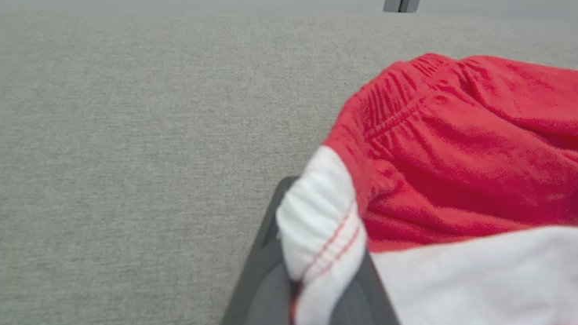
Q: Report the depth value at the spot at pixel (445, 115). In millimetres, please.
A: Looks like 172 millimetres.
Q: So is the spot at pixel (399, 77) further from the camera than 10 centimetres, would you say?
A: Yep
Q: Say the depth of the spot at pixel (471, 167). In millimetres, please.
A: 166 millimetres, roughly.
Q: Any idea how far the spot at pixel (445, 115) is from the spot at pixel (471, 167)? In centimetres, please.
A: I get 2.6 centimetres.
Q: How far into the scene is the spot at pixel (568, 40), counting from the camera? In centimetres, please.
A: The camera is 34.3 centimetres from the spot at pixel (568, 40).
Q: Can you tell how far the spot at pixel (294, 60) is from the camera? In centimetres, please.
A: Estimated at 28.6 centimetres.
